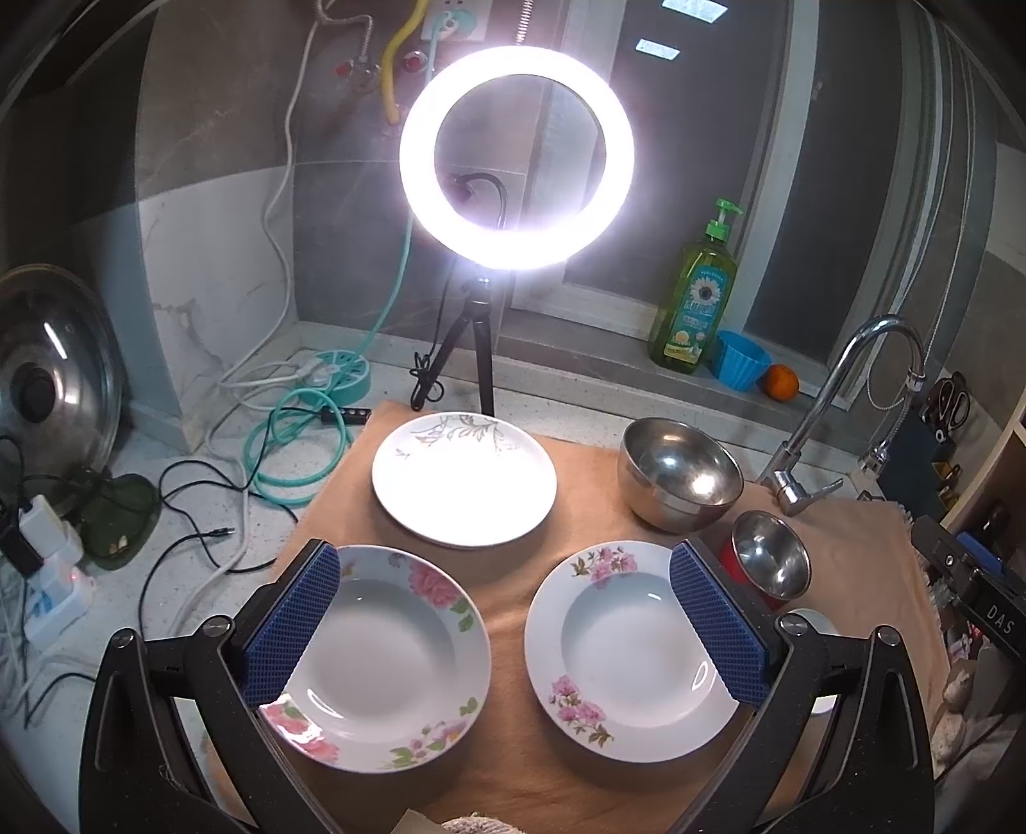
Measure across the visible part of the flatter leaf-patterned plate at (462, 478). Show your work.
Actual size ~ 17.6 cm
Edges: (373, 462), (554, 498)
Size in the image = sqrt((554 - 373)**2 + (498 - 462)**2) = 185 px
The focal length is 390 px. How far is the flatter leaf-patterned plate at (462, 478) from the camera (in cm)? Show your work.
Depth = focal length * actual size / size in the image = 390 * 17.6 / 185 = 37.1 cm
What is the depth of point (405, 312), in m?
0.573
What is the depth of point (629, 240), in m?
0.573
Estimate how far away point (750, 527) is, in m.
0.346
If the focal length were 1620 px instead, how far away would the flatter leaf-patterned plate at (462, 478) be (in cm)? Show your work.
Depth = focal length * actual size / size in the image = 1620 * 17.6 / 185 = 154.1 cm
